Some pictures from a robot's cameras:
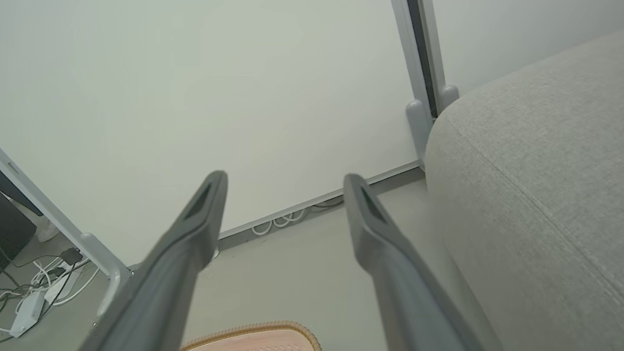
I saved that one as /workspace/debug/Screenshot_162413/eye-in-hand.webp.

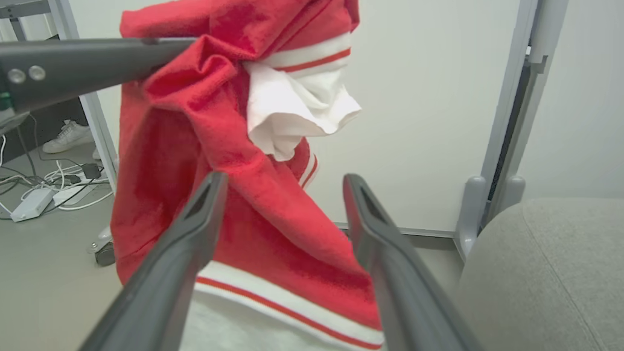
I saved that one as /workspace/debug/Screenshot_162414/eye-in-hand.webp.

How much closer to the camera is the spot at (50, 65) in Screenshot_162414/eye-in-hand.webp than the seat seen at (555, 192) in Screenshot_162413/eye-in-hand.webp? 160 millimetres
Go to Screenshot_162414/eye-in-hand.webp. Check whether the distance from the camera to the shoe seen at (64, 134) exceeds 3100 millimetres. nope
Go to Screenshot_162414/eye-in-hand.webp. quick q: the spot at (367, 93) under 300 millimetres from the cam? nope
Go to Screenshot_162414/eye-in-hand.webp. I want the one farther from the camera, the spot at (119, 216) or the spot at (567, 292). the spot at (567, 292)
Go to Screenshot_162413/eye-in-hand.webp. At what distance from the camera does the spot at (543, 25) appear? about 635 millimetres
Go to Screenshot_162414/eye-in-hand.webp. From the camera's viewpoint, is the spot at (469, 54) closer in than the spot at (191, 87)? nope
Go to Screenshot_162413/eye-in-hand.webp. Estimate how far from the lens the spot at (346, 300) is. about 628 millimetres
